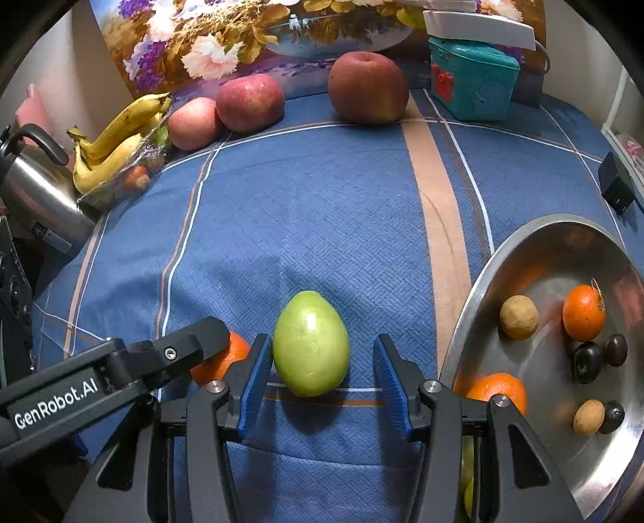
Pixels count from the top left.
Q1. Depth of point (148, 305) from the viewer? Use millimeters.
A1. ~175mm

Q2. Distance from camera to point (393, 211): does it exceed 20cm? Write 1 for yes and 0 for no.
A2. 0

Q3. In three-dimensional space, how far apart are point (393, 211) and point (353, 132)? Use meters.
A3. ~0.098m

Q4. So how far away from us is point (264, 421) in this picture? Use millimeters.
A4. ~125mm

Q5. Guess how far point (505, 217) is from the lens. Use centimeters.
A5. ~13.3cm

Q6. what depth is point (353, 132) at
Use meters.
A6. ~0.194m

